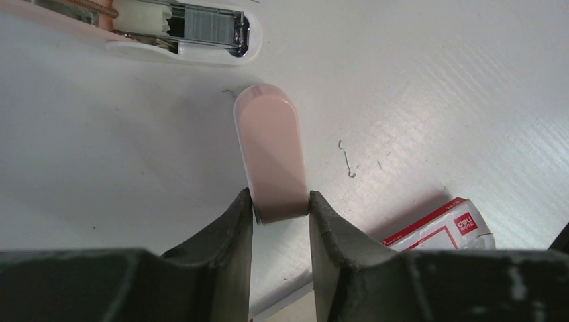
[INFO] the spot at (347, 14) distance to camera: 0.149m.
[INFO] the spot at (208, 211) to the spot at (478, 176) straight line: 0.159m.
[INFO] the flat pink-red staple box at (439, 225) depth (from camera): 0.157m.
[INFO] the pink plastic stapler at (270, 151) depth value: 0.112m.
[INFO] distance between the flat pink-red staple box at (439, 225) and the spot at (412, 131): 0.053m.
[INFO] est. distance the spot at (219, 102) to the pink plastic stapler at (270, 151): 0.050m.
